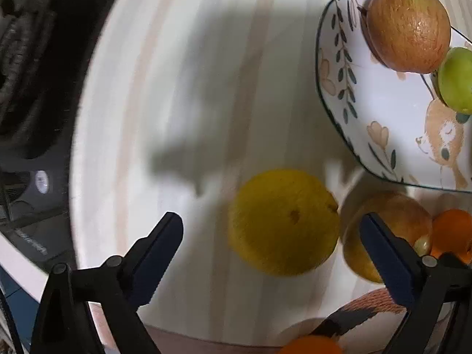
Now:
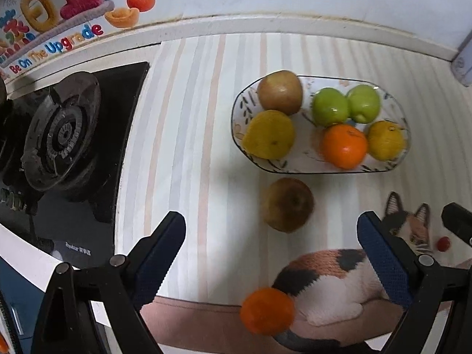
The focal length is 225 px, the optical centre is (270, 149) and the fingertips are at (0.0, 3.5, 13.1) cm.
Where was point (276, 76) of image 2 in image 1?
out of view
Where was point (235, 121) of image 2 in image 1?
[323, 51]
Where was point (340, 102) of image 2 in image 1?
out of view
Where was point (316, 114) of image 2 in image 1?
[455, 88]
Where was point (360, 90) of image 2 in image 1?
out of view
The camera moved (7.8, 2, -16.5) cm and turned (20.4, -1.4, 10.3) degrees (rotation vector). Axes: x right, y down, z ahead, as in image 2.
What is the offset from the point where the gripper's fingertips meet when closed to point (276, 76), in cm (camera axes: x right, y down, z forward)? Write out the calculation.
In image 1: out of view, so can't triangulate
Depth by eye ≈ 28.9 cm
Right of the camera ≈ 0.9 cm
Down from the camera ≈ -9.7 cm
From the fingertips = (right, down, depth) - fingertips = (0.9, -9.7, 28.9) - (0.0, 3.5, 13.1) = (0.9, -13.2, 15.8) cm
If I closed now, would that point be between the fingertips? no
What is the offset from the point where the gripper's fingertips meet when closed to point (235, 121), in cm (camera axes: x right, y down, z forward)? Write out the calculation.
In image 1: (323, 51)
Lens distortion: significant, but it mostly cancels in the depth
Corrected for the turn = (323, 51) rotated by (-20.4, 1.4, -10.3) degrees = (314, 129)
Shift in x = 314 - 235 = 79 px
Pixels from centre = 314 - 270 = 44 px
Depth = (focal length · move right - pixels from centre · move ahead) / shift = (225 · 7.8 - 44 · (-16.5)) / 79 = (1755 - (-726)) / 79 = 2481 / 79 = 31.4 cm
Right of the camera = (x - centre x) · depth / focal length = (235 - 270) · 31.4 / 225 = -4.9 cm
Down from the camera = (y - centre y) · depth / focal length = (121 - 149) · 31.4 / 225 = -3.9 cm
From the fingertips = (right, down, depth) - fingertips = (-4.9, -3.9, 31.4) - (0.0, 3.5, 13.1) = (-4.9, -7.4, 18.3) cm
If I closed now, would that point be between the fingertips? no
